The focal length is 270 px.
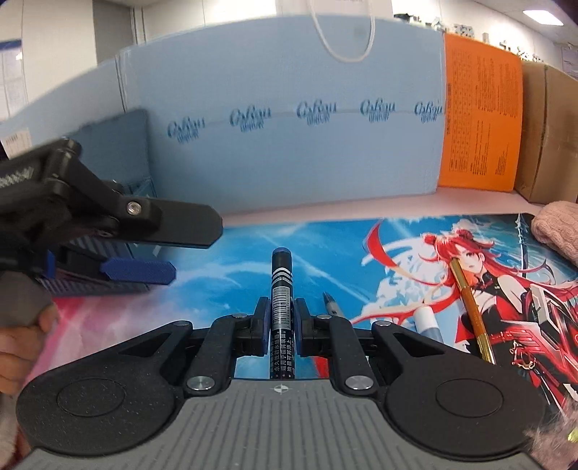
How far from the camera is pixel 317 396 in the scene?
2.06 inches

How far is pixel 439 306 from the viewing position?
21.0cm

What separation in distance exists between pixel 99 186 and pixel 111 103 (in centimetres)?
34.9

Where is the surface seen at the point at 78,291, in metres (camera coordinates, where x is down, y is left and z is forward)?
(0.064, 0.248, 0.262)

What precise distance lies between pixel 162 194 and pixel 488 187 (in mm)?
579

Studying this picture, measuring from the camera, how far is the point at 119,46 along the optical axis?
241.4 centimetres

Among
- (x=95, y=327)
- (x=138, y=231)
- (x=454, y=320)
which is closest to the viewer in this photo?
(x=138, y=231)

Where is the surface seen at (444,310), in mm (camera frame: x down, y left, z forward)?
(63, -149, 205)

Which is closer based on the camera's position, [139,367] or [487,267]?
[139,367]

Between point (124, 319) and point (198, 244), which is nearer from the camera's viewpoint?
point (198, 244)

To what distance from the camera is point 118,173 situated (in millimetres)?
302

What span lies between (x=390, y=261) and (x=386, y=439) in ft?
0.84

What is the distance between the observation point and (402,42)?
0.879ft

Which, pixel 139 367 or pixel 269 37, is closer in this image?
pixel 139 367

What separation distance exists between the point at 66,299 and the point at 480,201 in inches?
25.37

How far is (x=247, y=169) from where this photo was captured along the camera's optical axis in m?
0.36

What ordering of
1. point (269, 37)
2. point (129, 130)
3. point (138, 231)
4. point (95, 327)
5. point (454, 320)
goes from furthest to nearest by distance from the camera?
point (129, 130) → point (269, 37) → point (95, 327) → point (454, 320) → point (138, 231)

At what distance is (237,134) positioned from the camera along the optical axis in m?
0.33

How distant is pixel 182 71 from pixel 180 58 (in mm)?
19

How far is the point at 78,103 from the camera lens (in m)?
0.29

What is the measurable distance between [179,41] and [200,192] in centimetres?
21.9

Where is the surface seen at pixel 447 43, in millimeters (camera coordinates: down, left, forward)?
(-319, -273, 286)

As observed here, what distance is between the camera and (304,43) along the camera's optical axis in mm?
272
